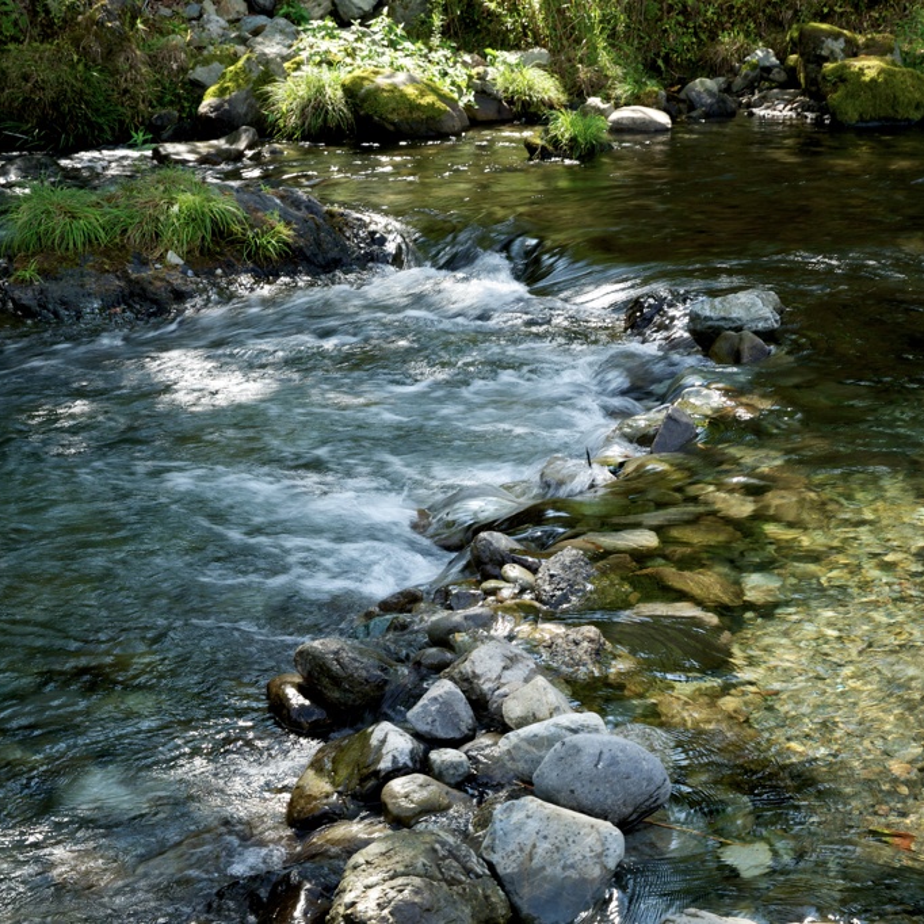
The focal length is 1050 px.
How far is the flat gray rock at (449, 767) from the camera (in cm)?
285.4
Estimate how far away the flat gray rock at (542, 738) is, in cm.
284.0
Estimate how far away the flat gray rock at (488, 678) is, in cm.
317.2
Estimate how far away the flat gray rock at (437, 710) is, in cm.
301.2
